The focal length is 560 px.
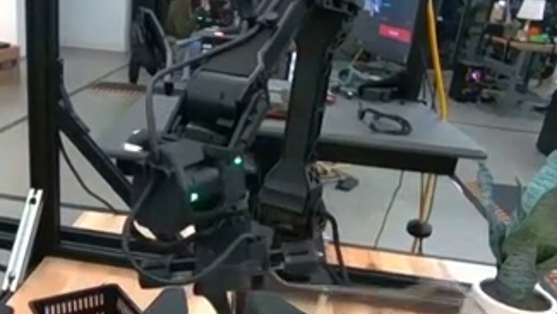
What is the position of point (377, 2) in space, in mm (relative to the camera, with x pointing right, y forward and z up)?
(196, 1252, 317)

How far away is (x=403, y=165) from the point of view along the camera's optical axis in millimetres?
1160

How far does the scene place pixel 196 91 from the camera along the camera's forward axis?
20.89 inches

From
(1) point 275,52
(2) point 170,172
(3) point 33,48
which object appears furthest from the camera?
(3) point 33,48

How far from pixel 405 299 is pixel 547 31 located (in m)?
5.530

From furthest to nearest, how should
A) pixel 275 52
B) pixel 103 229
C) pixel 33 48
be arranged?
pixel 103 229 → pixel 33 48 → pixel 275 52

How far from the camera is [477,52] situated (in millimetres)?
5935

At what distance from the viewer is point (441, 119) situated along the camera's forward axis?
1.381 m

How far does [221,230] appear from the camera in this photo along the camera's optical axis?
50.1 cm

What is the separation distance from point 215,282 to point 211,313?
0.760 ft

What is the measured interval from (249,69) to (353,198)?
3.025 meters

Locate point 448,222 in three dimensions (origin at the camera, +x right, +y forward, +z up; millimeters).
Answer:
(956, 3431, -388)

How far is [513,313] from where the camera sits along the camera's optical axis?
706 millimetres

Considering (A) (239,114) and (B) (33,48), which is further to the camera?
(B) (33,48)

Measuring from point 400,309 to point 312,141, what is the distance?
28.0 cm

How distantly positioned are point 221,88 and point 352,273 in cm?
44.7

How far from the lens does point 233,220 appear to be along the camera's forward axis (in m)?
0.504

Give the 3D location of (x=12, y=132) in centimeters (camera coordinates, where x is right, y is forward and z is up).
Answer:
(-212.2, 417.8, 20.8)

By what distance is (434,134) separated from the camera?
4.079 feet

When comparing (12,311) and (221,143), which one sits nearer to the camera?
(221,143)

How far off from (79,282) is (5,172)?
9.968ft

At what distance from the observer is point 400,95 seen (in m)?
1.521
